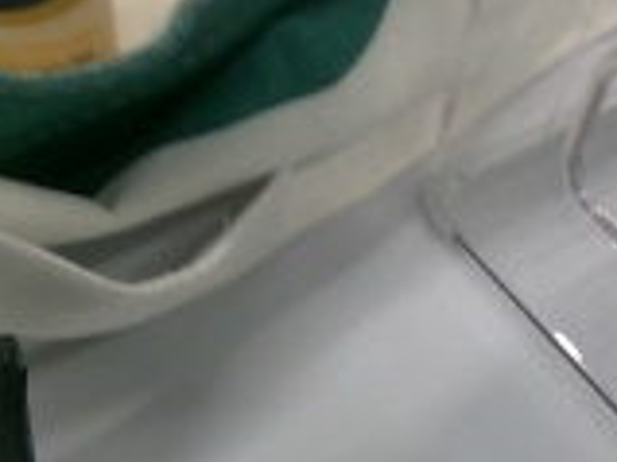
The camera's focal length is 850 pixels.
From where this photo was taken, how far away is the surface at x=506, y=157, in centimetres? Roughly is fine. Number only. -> 19
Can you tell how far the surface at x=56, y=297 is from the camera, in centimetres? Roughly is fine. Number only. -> 11
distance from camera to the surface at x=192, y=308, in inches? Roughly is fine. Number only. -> 6
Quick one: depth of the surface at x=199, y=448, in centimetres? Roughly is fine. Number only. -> 15
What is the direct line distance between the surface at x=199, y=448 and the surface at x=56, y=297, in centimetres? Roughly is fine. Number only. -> 5
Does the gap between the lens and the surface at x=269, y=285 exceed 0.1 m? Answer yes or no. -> yes
